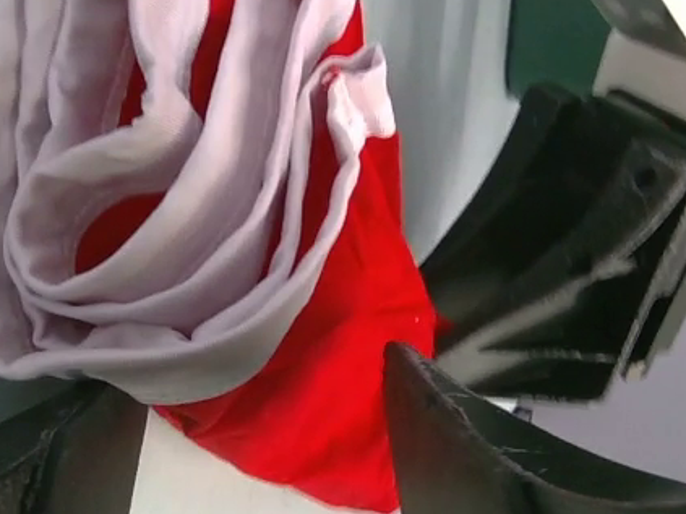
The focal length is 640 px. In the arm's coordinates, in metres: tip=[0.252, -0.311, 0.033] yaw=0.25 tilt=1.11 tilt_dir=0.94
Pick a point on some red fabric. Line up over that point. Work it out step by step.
Red fabric: at (304, 427)
Where the gripper would land: (260, 360)
Error right in the picture: about 0.005 m
Error up in the picture: about -0.017 m
Picture right, in the arm's axes = (cos(yaw), sin(yaw)) = (cos(0.25), sin(0.25)) = (0.969, 0.247)
Picture up, in the arm's axes = (-sin(yaw), cos(yaw)) = (-0.247, 0.969)
Move = error right * picture right + error up * picture up = 0.005 * (0.969, 0.247) + (-0.017) * (-0.247, 0.969) = (0.009, -0.015) m
Target = tip + move = (0.252, -0.311) + (0.009, -0.015) = (0.261, -0.326) m
Length of the move = sqrt(0.009^2 + (-0.015)^2) = 0.017 m
Lined up before moving (within 0.02 m)? 0.017 < 0.02, so yes
